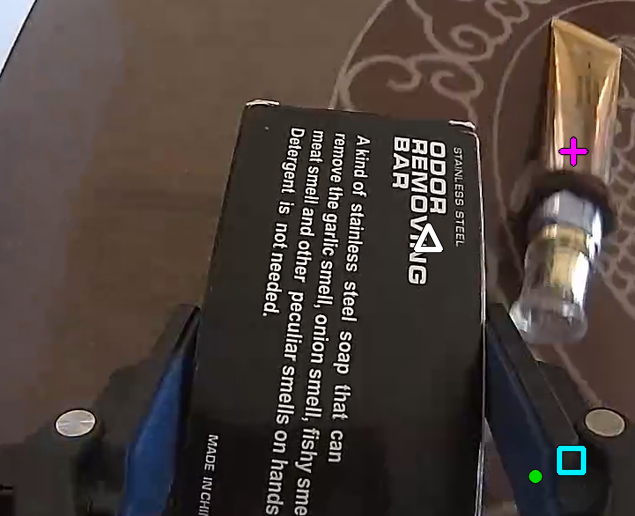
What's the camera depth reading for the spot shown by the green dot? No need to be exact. About 8 cm from the camera.
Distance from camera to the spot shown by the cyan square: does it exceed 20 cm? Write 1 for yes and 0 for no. 0
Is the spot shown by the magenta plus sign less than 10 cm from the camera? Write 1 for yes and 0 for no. 0
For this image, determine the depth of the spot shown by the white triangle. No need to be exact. Looks like 12 cm.
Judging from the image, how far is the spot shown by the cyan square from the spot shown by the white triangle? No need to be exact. About 6 cm, straight-line.
